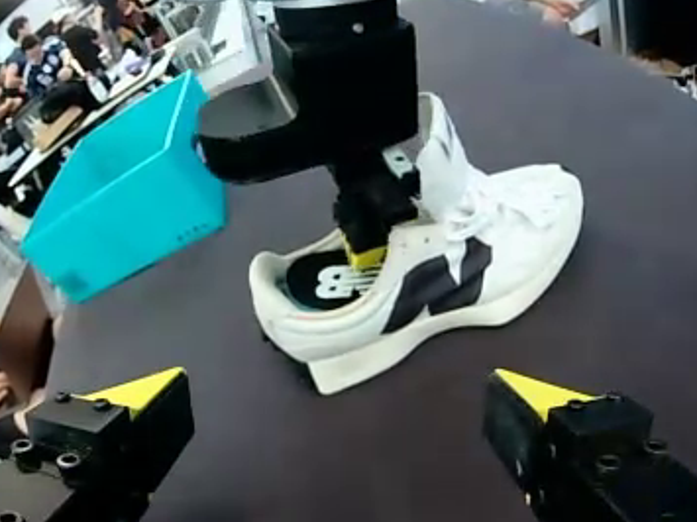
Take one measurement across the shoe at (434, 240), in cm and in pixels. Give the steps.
True span ~ 22.1 cm
Endpoints: (307, 365), (507, 170)
Span in the image = sqrt((507 - 307)**2 + (365 - 170)**2) = 279 px
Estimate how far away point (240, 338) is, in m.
0.402
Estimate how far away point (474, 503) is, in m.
0.219
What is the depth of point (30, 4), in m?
3.839
